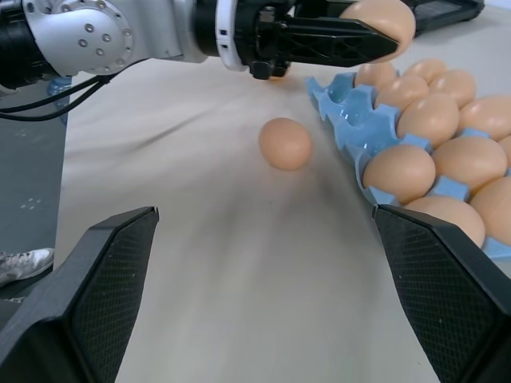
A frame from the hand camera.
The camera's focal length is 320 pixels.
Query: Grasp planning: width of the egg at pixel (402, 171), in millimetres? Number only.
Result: 39
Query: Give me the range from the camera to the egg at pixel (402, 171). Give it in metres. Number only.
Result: 0.195
